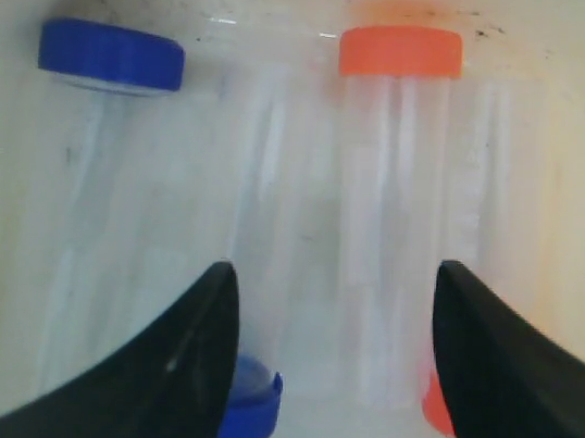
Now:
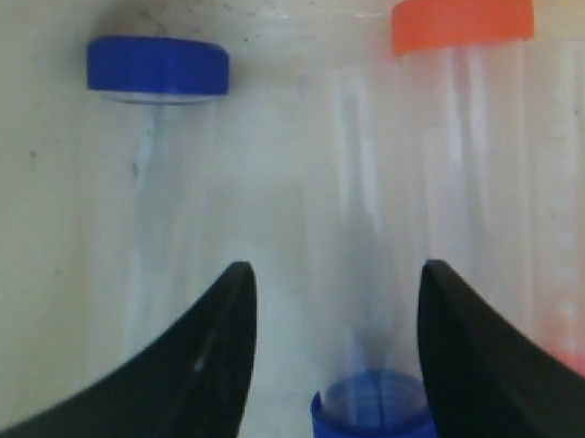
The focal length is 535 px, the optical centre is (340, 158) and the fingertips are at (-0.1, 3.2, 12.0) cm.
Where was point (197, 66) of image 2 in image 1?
[153, 60]
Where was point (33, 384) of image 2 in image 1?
out of view
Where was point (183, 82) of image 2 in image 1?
[138, 73]
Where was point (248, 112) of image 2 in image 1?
[193, 109]
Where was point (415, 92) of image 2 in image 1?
[354, 112]
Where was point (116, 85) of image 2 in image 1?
[70, 68]
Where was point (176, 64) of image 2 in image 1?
[133, 56]
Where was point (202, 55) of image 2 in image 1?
[160, 50]
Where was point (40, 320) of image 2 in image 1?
out of view
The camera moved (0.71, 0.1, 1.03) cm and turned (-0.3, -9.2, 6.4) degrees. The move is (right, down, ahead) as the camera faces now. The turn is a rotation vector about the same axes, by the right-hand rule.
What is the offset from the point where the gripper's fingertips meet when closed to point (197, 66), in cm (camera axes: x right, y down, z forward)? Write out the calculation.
In image 1: (153, 60)
Lens distortion: small
Corrected for the turn = (153, 60) rotated by (0.3, 9.2, -6.4) degrees = (235, 77)
Shift in x = 235 − 197 = 38 px
Pixels from centre = 235 − 340 = -105 px
Depth = (focal length × move right − pixels from centre × move ahead) ÷ shift = (535 × 0.71 − (-105) × 1.03) ÷ 38 = (379.85 − (-108.15)) ÷ 38 = 488 ÷ 38 = 12.8 cm
Right of the camera = (x − centre x) × depth ÷ focal length = (197 − 340) × 12.8 ÷ 535 = -3.4 cm
Down from the camera = (y − centre y) × depth ÷ focal length = (66 − 158) × 12.8 ÷ 535 = -2.2 cm
Offset = (right, down, depth) − fingertips = (-3.4, -2.2, 12.8) − (-0.1, 3.2, 12.0) = (-3.3, -5.4, 0.8) cm
Would closing now pinch that exact spot? no
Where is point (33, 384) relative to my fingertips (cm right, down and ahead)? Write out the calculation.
In image 1: out of view, so can't triangulate
Depth by eye ≈ 14.9 cm
Right of the camera = (x − centre x) × depth ÷ focal length = (33 − 340) × 14.9 ÷ 535 = -8.6 cm
Down from the camera = (y − centre y) × depth ÷ focal length = (384 − 158) × 14.9 ÷ 535 = 6.3 cm
Offset = (right, down, depth) − fingertips = (-8.6, 6.3, 14.9) − (-0.1, 3.2, 12.0) = (-8.5, 3.1, 2.9) cm
Would closing now pinch that exact spot? no
